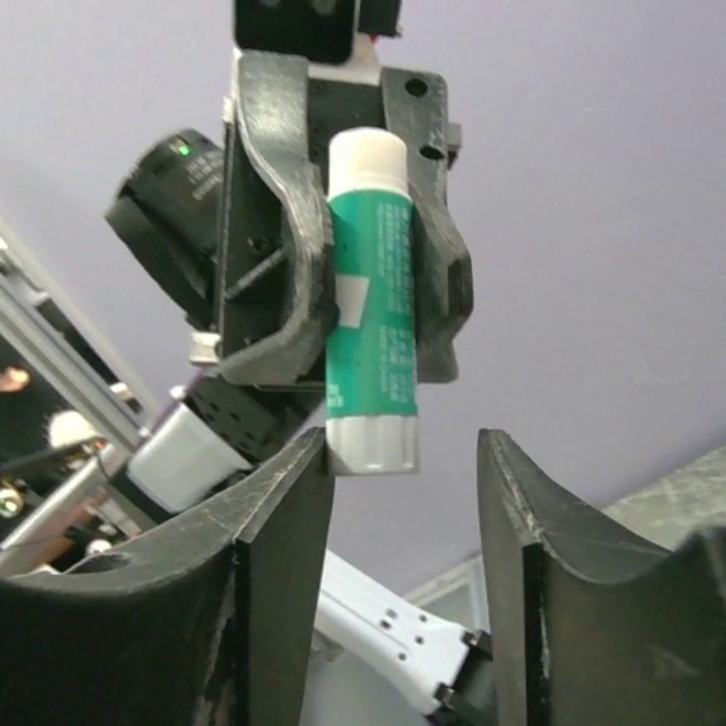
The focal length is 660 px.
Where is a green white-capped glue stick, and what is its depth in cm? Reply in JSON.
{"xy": [374, 427], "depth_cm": 13.1}
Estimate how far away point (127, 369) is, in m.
0.79
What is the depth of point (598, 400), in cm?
76.7
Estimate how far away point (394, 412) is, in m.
0.13
